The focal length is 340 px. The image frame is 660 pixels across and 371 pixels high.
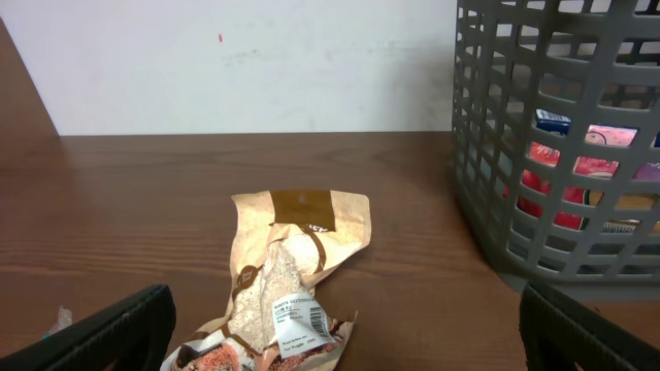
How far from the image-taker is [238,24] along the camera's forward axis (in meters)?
0.535

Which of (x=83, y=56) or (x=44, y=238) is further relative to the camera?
(x=83, y=56)

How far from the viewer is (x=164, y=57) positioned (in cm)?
56.7

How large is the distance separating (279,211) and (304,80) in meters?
0.309

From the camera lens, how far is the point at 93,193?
1.531 feet

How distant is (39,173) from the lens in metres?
0.518

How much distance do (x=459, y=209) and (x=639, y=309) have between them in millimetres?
184

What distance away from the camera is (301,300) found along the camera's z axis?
0.815 ft

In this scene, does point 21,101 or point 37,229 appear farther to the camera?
point 21,101

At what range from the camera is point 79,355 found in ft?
0.201

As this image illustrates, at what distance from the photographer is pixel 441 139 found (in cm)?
58.6

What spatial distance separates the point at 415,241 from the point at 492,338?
123 mm

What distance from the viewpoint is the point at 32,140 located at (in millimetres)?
606

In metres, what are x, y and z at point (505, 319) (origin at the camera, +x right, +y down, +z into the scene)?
(0.042, 0.033, 0.081)

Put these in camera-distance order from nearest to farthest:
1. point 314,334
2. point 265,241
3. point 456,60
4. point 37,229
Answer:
point 314,334, point 265,241, point 456,60, point 37,229

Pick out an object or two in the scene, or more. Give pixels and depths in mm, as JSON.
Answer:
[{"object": "white wall", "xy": [258, 62], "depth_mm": 564}]

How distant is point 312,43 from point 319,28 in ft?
0.084

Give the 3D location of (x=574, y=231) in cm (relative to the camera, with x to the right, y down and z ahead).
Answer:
(17.3, 3.2, 23.6)
